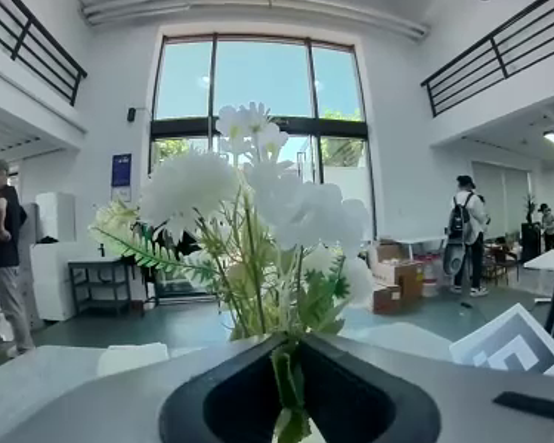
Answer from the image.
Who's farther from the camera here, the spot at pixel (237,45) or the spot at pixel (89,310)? spot at pixel (237,45)
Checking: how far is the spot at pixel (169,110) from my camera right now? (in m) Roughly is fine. 2.7
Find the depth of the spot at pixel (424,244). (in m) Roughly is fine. 2.5
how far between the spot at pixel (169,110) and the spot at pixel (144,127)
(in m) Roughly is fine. 0.5
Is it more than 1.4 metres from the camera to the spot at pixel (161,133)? yes
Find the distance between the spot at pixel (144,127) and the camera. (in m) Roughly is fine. 2.5
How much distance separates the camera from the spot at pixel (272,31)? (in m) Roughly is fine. 2.8
